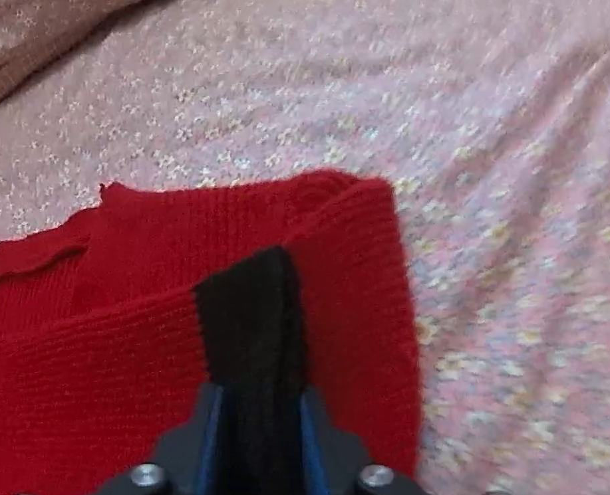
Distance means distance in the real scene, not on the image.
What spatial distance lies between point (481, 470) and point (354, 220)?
0.320 ft

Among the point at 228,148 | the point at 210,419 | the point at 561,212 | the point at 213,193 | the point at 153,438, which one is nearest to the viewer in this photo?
the point at 210,419

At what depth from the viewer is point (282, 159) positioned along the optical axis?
0.21 metres

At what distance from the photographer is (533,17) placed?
242mm

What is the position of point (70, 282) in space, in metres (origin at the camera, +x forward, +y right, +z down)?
(0.197, -0.128, 0.017)

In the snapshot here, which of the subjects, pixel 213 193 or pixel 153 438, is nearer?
pixel 153 438

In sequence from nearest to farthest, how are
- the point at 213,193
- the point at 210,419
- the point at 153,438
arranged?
the point at 210,419, the point at 153,438, the point at 213,193

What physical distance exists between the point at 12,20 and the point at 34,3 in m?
0.04

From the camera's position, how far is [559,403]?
119 mm

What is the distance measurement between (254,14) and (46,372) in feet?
1.05

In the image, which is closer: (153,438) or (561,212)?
(153,438)

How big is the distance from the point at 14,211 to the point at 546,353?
36.0 cm

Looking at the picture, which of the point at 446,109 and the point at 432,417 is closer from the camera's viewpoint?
the point at 432,417

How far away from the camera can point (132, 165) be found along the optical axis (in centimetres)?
25.1

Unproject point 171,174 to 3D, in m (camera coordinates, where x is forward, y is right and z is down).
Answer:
(0.234, -0.079, -0.045)

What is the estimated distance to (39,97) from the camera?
1.220 ft

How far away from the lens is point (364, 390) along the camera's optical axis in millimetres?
121

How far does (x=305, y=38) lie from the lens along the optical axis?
0.908 feet

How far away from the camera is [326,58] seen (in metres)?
0.26

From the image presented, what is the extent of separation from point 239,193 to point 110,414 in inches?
4.45

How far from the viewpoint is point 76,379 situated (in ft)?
0.45

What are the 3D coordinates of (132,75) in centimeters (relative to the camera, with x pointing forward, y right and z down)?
(32.1, -14.9, -16.0)

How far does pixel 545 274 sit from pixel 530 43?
18.2 cm
